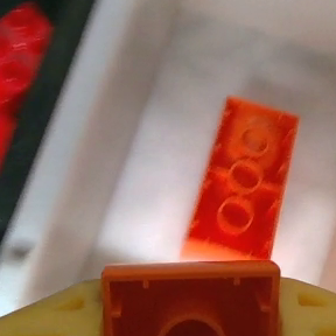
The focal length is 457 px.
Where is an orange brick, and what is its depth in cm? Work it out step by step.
Position in the image: (191, 309)
Opposite edges: (104, 334), (278, 334)
Size in pixels = 278 - 104 = 174 px
True size: about 2.9 cm
Depth = focal length * true size / size in pixels = 457 * 2.9 / 174 = 7.6 cm
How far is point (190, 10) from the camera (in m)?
0.214
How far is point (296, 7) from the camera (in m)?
0.180
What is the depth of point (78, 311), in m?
0.077
